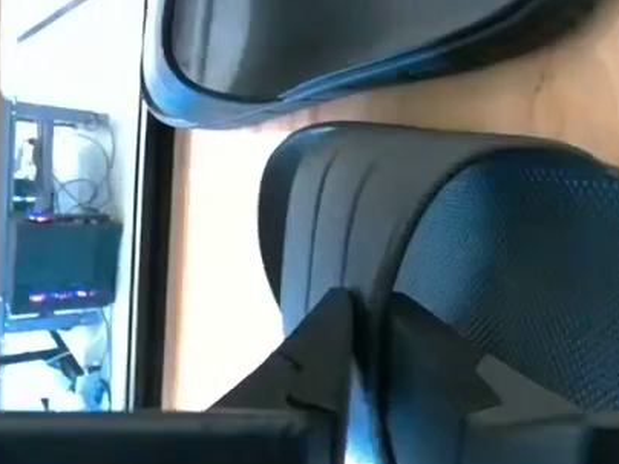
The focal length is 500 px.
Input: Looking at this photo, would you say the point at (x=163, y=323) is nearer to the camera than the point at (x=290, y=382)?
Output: No
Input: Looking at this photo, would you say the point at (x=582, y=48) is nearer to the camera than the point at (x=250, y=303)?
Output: Yes
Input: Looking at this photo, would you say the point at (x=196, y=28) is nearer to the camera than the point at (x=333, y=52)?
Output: No
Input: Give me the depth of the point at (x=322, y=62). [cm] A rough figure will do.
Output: Along the camera's viewing axis, the point at (x=322, y=62) is 20 cm out.
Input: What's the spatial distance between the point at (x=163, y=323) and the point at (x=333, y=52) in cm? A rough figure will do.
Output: In the real scene, the point at (x=163, y=323) and the point at (x=333, y=52) are separated by 21 cm, point to point.
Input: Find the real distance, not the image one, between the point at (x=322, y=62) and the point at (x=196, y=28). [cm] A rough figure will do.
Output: The distance from the point at (x=322, y=62) to the point at (x=196, y=28) is 11 cm.
